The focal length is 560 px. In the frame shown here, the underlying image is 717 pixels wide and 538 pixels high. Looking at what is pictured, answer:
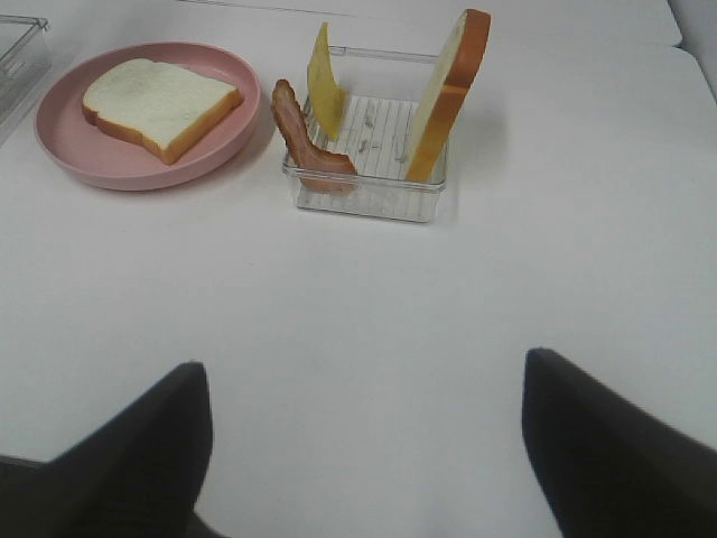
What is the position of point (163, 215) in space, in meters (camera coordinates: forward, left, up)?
(0.478, 0.166, 0.028)

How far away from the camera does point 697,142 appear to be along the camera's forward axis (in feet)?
1.804

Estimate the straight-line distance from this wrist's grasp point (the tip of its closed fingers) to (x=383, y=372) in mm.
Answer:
272

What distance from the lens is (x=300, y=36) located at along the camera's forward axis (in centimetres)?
66.4

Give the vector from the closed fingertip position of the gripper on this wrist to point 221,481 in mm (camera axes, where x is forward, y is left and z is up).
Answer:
(219, 83, -109)

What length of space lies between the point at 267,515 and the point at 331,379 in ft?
0.301

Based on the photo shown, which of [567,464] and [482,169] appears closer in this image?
[567,464]

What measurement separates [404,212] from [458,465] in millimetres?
206

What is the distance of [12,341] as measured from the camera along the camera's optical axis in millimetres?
399

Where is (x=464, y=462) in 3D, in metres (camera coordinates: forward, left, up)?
(0.348, -0.065, -0.132)

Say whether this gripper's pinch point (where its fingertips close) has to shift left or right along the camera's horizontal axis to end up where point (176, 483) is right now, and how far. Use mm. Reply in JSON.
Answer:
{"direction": "left", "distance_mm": 32}

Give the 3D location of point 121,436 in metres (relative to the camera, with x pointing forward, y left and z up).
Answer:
(0.086, 0.036, -0.029)

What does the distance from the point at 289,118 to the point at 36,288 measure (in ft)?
0.765

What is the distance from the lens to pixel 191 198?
492 millimetres

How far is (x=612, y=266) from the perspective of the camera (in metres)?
0.450

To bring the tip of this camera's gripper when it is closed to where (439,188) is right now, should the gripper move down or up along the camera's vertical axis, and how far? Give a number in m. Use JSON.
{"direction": "up", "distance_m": 0.078}

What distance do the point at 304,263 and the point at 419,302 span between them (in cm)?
9.7

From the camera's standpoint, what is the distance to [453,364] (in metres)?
0.391

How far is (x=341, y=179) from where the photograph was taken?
450 millimetres

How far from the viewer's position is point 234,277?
437mm

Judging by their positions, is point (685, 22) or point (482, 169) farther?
point (685, 22)

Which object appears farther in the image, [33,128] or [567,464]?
[33,128]

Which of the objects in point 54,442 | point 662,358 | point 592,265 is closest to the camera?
point 54,442

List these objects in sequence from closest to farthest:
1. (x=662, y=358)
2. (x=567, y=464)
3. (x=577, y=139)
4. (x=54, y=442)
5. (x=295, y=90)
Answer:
1. (x=567, y=464)
2. (x=54, y=442)
3. (x=662, y=358)
4. (x=577, y=139)
5. (x=295, y=90)

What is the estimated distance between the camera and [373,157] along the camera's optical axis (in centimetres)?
53.0

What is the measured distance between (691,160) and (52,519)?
1.951 ft

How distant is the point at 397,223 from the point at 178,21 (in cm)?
40.9
